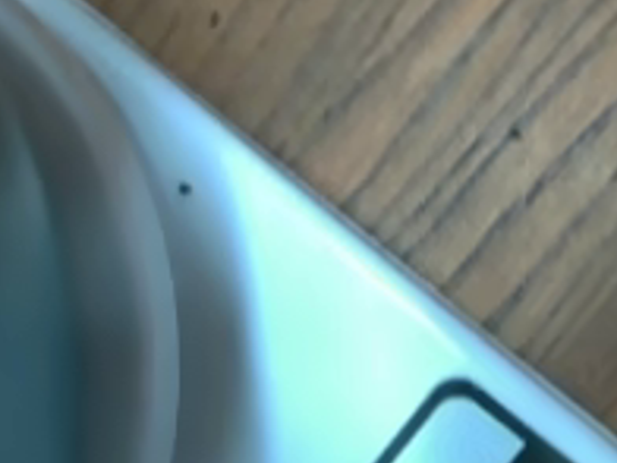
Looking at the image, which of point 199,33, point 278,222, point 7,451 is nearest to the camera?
point 7,451

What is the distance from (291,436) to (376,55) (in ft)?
0.224

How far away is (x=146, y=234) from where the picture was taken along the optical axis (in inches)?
6.09

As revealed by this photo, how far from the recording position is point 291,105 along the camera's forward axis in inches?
7.24

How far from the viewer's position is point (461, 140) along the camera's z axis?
17.5 cm

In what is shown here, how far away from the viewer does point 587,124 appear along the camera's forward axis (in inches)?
6.64

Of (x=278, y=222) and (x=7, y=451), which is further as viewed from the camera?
(x=278, y=222)

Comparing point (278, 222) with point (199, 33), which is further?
point (199, 33)

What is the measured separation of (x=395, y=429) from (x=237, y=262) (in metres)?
0.035

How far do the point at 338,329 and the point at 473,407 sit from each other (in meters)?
0.024

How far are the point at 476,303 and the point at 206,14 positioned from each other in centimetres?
7.2

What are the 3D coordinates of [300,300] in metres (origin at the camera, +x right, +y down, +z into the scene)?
(-0.001, 0.011, 0.157)

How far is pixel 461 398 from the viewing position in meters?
0.149

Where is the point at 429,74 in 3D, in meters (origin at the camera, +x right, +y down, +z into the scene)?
(0.021, -0.027, 0.177)

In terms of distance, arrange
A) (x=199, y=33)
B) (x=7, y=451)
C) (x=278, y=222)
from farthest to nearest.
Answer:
(x=199, y=33) → (x=278, y=222) → (x=7, y=451)

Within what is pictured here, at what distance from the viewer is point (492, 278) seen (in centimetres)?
17.1

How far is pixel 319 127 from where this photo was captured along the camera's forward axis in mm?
182

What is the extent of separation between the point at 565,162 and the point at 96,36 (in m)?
0.080

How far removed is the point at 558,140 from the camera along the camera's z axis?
6.68 inches

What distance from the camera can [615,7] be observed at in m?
0.169

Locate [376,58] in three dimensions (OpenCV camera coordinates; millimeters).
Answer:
(12, -30, 180)

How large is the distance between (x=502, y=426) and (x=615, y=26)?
71 millimetres
